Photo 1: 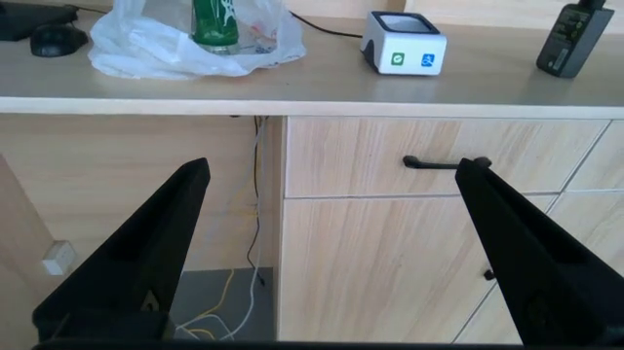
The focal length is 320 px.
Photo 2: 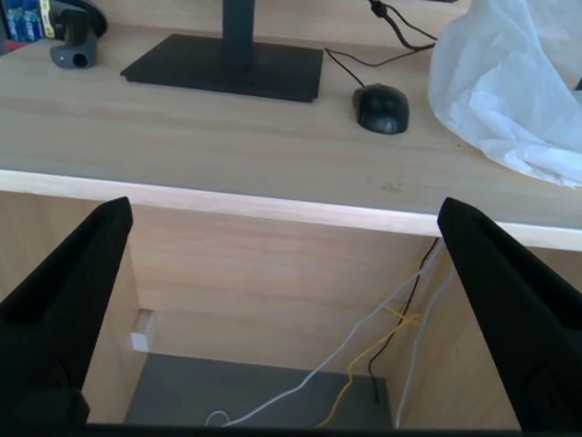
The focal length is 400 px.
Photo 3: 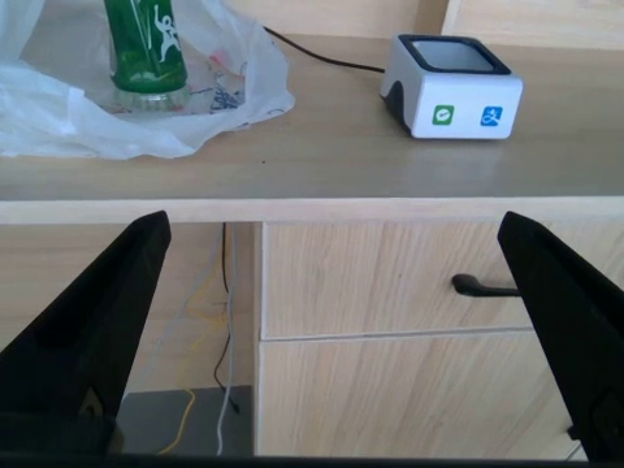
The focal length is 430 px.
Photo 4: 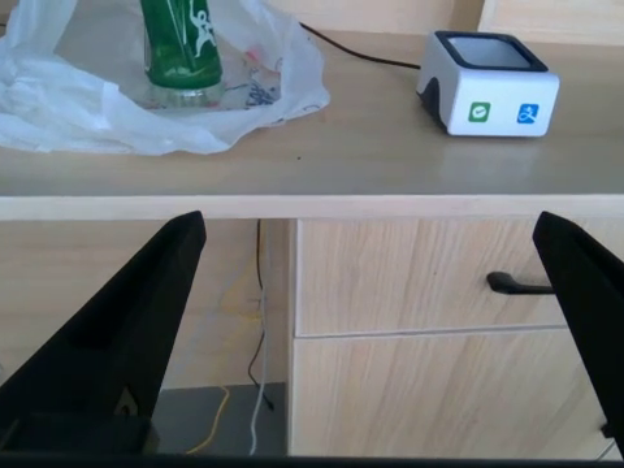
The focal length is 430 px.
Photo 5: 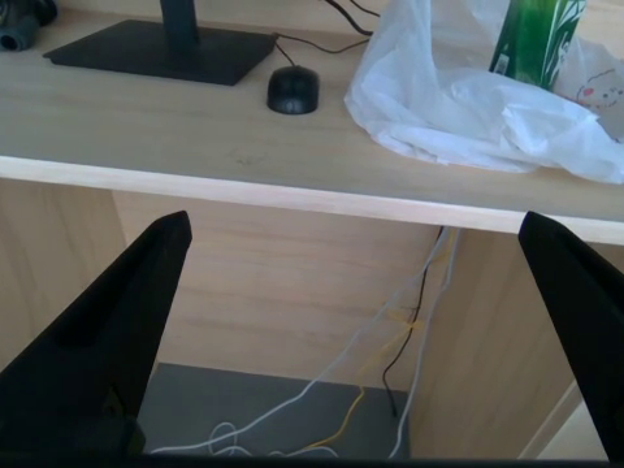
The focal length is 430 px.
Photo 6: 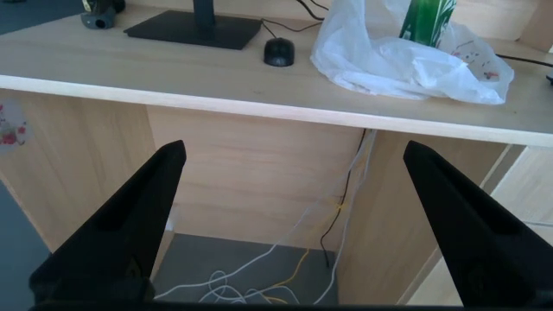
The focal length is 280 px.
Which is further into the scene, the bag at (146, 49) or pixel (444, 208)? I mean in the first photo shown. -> Pixel (444, 208).
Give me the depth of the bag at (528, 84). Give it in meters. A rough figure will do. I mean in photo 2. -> 0.36 meters.
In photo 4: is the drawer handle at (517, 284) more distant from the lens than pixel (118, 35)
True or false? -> False.
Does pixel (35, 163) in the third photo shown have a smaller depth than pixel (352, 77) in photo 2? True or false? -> True.
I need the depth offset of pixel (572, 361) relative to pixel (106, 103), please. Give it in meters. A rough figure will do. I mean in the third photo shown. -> -0.28 meters.
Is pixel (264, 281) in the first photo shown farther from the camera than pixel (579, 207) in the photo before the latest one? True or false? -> True.
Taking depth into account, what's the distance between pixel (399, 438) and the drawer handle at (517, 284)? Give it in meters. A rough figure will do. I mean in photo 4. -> 0.26 meters.
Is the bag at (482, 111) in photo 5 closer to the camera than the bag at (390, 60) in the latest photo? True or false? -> True.
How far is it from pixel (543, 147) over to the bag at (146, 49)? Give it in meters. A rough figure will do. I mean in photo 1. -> 0.54 meters.
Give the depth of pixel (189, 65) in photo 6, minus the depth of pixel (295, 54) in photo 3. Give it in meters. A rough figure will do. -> -0.12 meters.
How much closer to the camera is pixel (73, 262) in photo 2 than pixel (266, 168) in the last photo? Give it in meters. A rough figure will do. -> 0.88 meters.
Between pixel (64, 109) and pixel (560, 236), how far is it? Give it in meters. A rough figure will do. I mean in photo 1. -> 0.44 meters.
